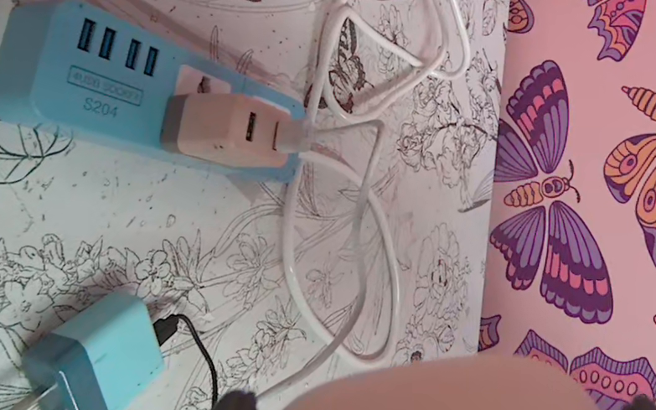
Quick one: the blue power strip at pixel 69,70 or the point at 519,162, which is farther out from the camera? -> The point at 519,162.
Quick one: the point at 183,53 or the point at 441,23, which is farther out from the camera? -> The point at 441,23.
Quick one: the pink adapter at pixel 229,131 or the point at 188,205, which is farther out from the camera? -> The point at 188,205.
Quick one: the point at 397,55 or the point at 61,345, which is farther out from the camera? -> The point at 397,55.
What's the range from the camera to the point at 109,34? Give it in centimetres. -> 26.1 centimeters.
